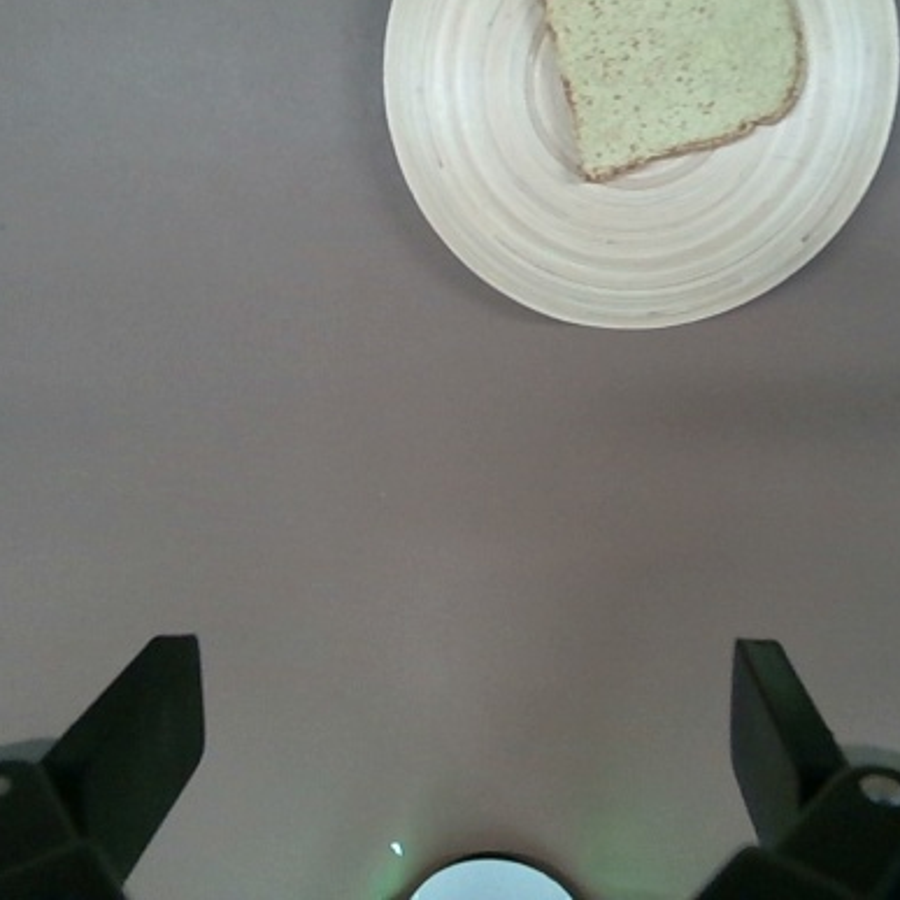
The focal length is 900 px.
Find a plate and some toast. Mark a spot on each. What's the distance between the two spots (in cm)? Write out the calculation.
Plate: at (482, 133), depth ≈ 56.2 cm
Toast: at (675, 61), depth ≈ 53.7 cm
Gap in the image plane ≈ 12.2 cm
Depth gap = 56.2 - 53.7 = 2.5 cm
Straight-line distance = sqrt(gap in the image plane^2 + depth gap^2) = sqrt(12.2^2 + 2.5^2) = 12.5 cm
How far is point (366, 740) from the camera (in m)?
0.677
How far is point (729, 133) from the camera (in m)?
0.543
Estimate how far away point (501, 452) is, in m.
0.623
